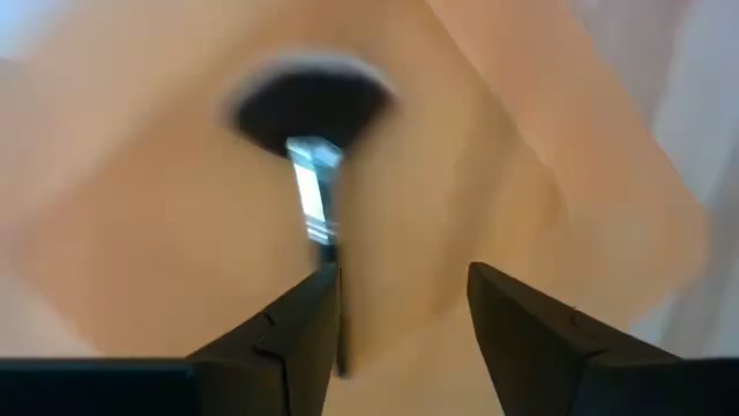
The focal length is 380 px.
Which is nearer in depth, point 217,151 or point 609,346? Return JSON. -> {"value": "point 609,346"}
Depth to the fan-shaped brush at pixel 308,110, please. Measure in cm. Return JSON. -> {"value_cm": 17.0}
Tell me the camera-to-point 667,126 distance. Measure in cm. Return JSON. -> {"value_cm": 17.9}
